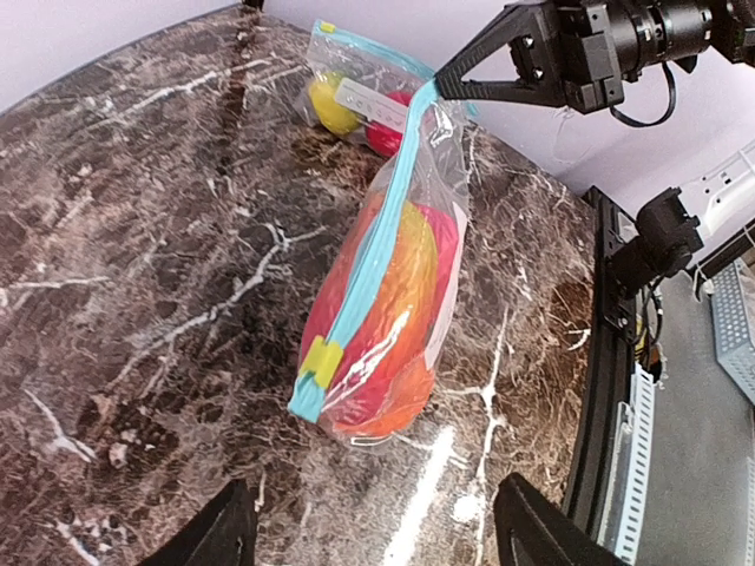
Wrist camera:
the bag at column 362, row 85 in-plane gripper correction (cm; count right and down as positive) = [-0.9, -11.9]
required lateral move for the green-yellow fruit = left
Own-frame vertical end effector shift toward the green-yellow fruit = up
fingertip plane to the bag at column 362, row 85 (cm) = 36.7
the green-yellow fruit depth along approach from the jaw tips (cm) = 37.3
